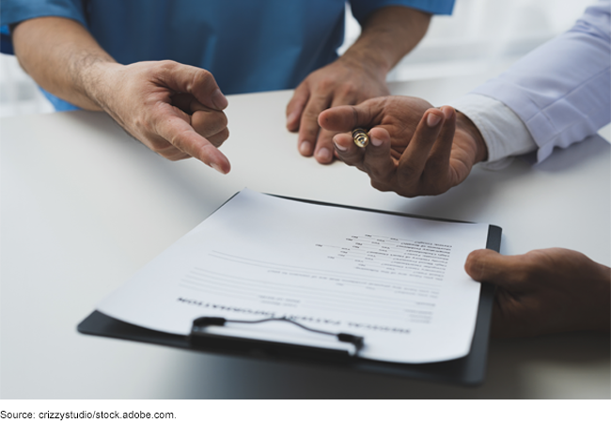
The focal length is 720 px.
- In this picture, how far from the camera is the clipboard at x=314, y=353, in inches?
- About 15.4 inches.
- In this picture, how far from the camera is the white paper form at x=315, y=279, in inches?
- About 17.8 inches.
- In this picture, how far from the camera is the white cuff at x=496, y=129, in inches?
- About 25.0 inches.
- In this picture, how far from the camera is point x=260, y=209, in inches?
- About 21.3 inches.
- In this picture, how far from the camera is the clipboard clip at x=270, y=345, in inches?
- About 15.4 inches.
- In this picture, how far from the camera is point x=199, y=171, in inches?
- About 25.1 inches.
